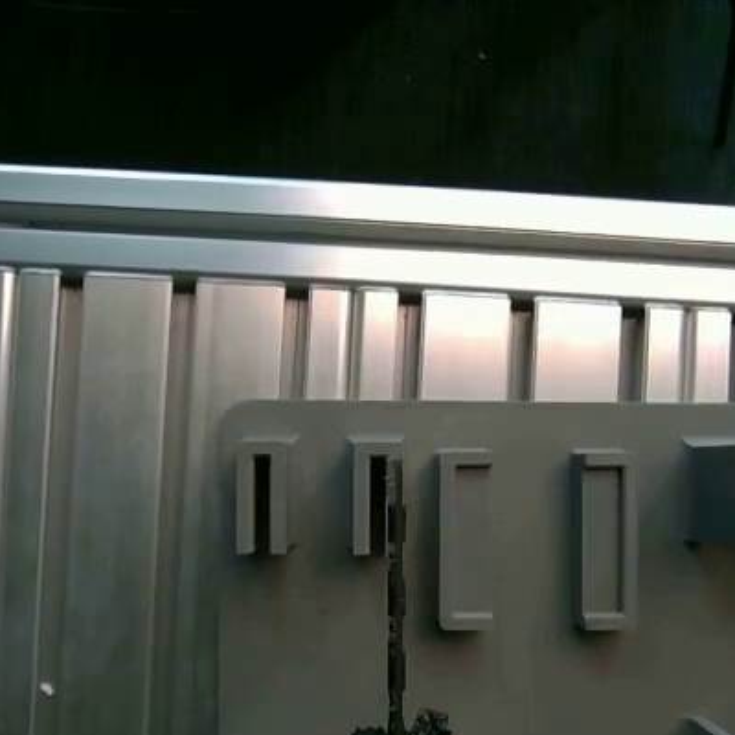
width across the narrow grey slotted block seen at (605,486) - 1.9 centimetres
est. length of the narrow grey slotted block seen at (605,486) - 5.9 centimetres
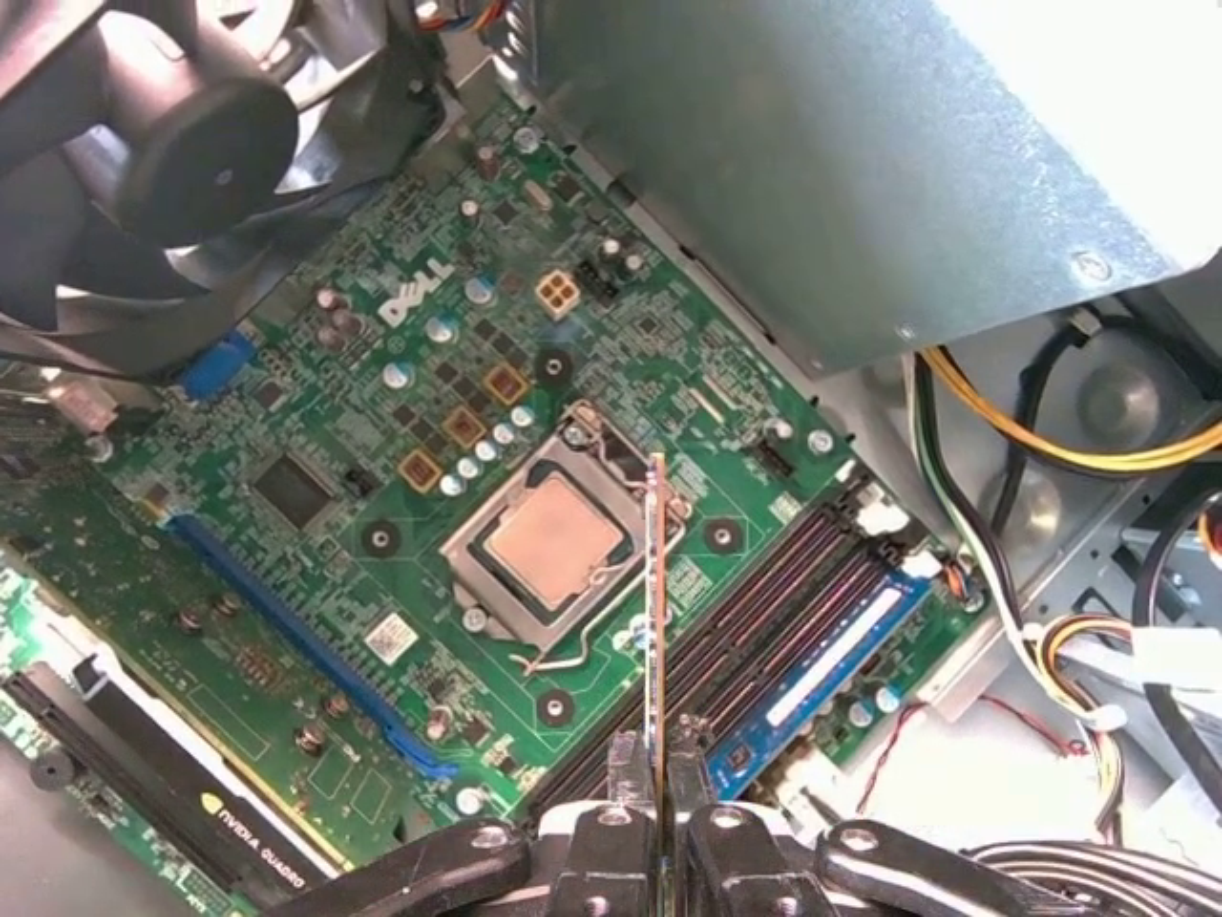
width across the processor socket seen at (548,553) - 6.9 centimetres
